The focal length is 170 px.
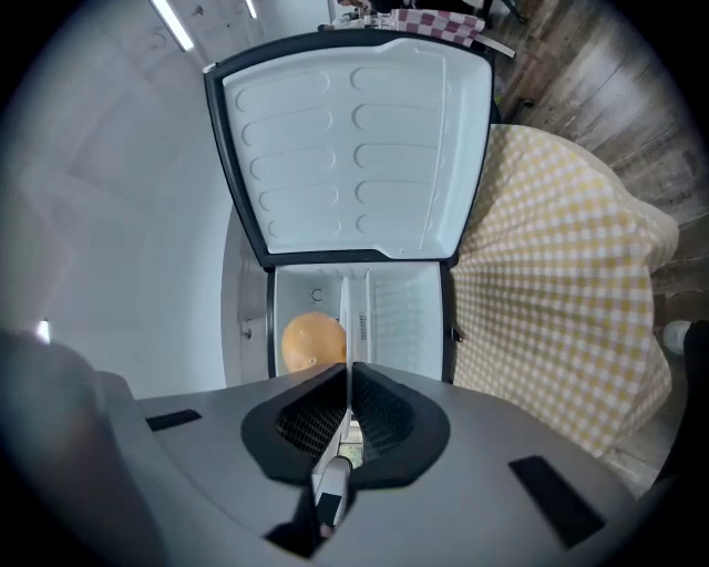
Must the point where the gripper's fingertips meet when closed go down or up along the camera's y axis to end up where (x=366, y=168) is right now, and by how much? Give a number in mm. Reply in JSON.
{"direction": "up", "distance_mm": 236}

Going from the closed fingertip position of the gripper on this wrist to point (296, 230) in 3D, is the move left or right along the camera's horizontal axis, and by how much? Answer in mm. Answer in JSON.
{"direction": "left", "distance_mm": 110}

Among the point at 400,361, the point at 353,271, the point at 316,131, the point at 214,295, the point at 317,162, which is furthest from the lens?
the point at 214,295

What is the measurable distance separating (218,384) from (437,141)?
81.87 inches

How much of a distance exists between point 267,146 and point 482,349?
54.4cm

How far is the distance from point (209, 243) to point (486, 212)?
1.965 meters

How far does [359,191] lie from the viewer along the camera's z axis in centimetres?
26.8

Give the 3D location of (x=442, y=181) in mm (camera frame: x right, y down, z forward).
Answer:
(153, -174, 245)

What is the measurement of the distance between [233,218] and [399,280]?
1638 millimetres

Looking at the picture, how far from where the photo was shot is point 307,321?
13.1 cm

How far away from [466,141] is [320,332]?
334 millimetres

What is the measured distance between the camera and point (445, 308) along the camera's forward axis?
38.5cm

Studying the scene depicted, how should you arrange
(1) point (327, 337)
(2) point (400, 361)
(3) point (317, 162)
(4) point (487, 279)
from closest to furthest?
(1) point (327, 337) < (3) point (317, 162) < (4) point (487, 279) < (2) point (400, 361)

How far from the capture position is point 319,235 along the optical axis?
1.077 feet

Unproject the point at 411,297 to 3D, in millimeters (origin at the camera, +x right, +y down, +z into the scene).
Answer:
(209, 58, 589)

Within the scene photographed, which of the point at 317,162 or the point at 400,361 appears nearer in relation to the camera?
the point at 317,162

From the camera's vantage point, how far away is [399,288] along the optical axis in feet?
1.969

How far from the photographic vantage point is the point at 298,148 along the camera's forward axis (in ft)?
0.715

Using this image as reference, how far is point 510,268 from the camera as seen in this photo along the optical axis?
219 millimetres

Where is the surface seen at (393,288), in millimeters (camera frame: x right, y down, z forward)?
(146, 26, 602)

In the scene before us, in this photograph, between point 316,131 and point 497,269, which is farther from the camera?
point 497,269

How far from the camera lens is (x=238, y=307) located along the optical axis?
1.448 meters

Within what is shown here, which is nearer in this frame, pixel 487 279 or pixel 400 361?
pixel 487 279

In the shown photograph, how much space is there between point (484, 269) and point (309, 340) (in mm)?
340

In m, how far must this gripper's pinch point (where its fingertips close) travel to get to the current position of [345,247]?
0.267

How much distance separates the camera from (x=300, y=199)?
27.9cm

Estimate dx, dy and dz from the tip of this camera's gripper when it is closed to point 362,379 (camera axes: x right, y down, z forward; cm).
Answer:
(1.2, 0.6, -1.4)
